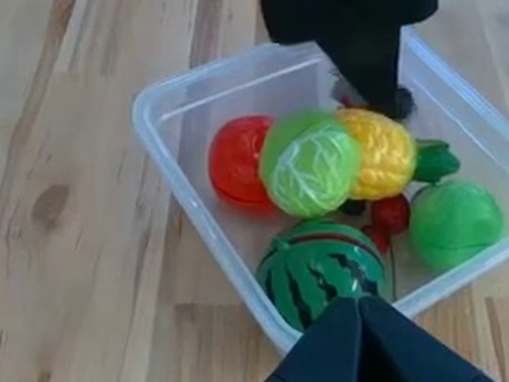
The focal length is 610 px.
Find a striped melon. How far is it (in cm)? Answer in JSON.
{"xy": [323, 275], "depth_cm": 27.2}
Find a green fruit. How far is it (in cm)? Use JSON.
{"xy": [457, 224], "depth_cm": 32.3}
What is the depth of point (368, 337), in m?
0.087
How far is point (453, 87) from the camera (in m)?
0.353
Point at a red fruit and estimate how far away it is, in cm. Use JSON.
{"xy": [240, 162], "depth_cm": 34.1}
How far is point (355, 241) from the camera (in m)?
0.289
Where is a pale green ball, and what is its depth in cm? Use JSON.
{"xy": [313, 166], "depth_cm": 28.4}
